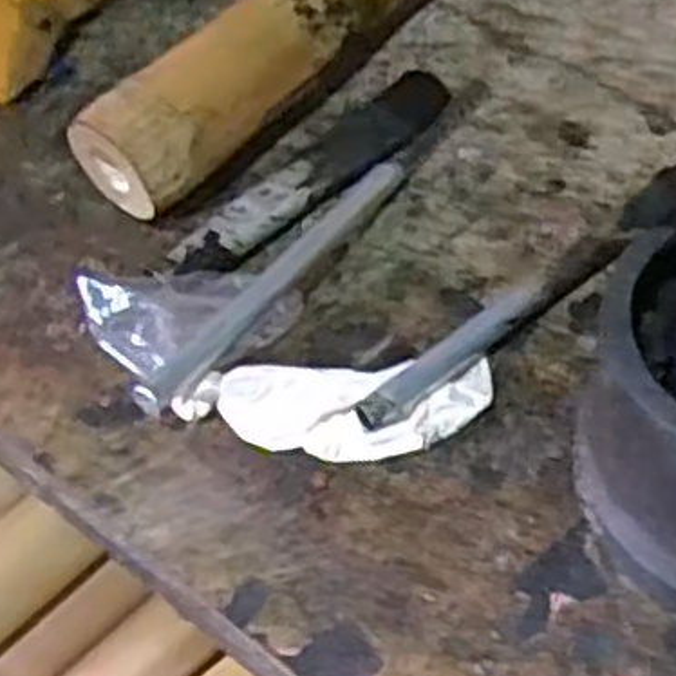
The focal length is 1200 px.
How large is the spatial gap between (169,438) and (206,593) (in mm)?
69

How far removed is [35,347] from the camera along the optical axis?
1.626 feet

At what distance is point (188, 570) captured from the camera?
433 millimetres

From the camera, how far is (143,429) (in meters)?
0.470

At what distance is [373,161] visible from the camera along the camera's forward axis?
0.531 metres

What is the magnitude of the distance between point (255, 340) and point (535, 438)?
4.54 inches

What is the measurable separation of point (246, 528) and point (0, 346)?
135mm

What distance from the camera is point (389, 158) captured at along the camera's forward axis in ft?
1.744

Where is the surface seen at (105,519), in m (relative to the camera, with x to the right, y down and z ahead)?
(-0.087, 0.068, 0.453)

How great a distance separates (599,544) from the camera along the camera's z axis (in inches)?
16.53

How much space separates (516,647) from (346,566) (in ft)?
0.220

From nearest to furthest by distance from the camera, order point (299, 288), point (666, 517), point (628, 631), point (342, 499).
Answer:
point (666, 517) → point (628, 631) → point (342, 499) → point (299, 288)

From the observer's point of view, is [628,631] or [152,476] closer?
[628,631]

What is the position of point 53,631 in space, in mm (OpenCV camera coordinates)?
(-222, 229, 935)

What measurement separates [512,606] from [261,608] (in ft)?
0.291

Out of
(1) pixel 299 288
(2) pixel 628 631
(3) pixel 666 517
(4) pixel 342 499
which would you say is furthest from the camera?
(1) pixel 299 288

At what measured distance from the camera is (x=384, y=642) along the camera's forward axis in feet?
1.332

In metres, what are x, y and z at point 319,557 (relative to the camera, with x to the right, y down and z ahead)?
(-0.007, 0.079, 0.429)

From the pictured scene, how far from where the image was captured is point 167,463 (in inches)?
18.16

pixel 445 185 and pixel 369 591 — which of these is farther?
pixel 445 185

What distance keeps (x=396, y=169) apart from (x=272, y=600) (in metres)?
0.204

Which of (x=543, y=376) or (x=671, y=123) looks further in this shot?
(x=671, y=123)

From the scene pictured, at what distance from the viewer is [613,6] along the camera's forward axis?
579 millimetres
